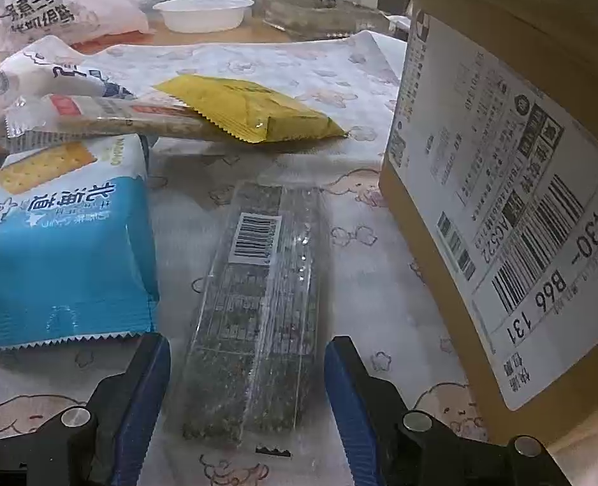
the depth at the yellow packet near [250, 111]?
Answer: Estimated at 189 millimeters.
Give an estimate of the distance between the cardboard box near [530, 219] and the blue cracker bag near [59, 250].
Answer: Just about 141 millimeters.
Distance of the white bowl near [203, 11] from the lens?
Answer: Approximately 426 millimeters.
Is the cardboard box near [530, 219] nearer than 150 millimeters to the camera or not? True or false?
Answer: True.
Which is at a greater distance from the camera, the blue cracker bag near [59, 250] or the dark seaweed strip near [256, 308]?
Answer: It's the dark seaweed strip.
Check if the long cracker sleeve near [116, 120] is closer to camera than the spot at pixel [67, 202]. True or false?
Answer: False.
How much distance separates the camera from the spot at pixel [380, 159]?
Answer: That's 238 millimeters.
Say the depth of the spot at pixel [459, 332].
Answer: I'd say 135 millimeters.
